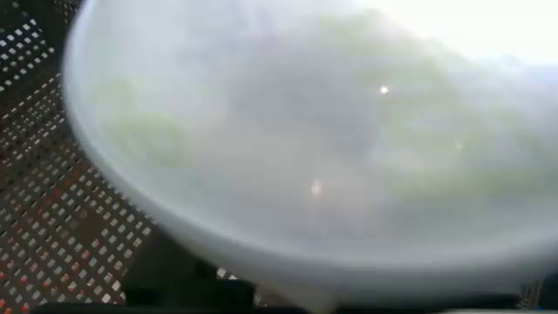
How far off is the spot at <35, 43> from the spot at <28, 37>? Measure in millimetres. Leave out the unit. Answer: 8
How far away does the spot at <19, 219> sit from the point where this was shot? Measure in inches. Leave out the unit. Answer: 10.4
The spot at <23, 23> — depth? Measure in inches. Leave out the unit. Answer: 11.6
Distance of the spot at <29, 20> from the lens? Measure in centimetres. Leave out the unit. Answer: 29.7
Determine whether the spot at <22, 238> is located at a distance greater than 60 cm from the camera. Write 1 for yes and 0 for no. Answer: 0
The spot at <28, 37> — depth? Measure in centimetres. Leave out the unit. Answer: 30.0
